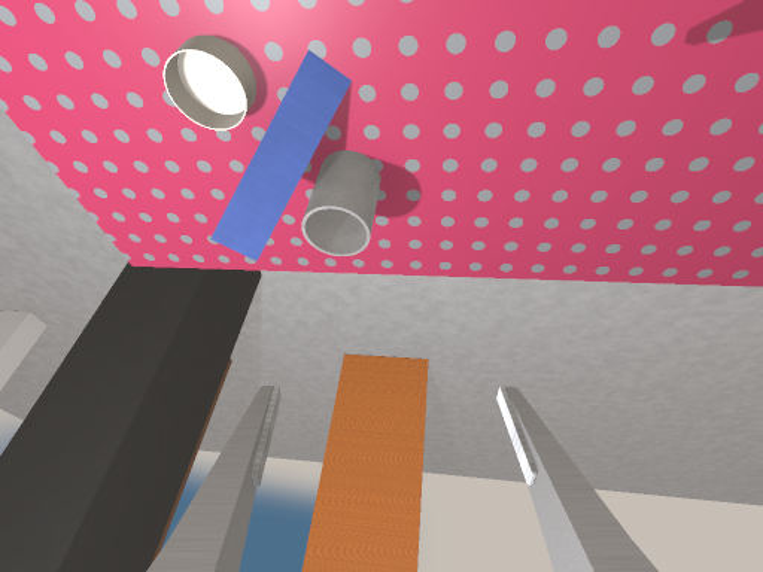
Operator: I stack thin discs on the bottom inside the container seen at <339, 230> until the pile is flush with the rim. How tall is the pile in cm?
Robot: 8.0
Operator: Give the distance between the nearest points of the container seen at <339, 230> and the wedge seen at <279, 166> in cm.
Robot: 1.9
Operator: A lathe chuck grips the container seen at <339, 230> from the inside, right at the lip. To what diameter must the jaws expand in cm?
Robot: 5.8
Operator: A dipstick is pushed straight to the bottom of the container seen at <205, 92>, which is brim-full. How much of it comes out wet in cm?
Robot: 2.4
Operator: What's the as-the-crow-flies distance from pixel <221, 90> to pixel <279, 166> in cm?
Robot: 9.6
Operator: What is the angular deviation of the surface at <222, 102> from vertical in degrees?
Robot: 90
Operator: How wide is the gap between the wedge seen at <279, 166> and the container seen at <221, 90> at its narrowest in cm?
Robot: 2.1
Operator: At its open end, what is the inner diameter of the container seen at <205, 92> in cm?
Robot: 6.7
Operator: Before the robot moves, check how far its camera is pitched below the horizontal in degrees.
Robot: 38
